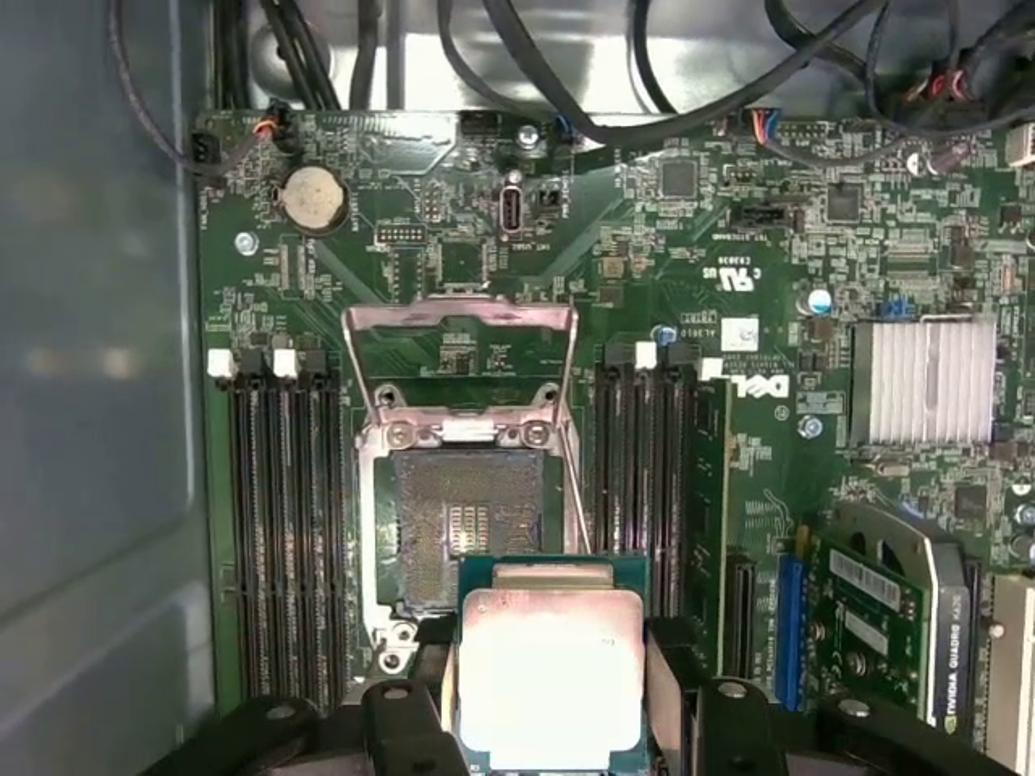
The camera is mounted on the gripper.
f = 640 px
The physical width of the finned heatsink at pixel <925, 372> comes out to 1.9 inches.
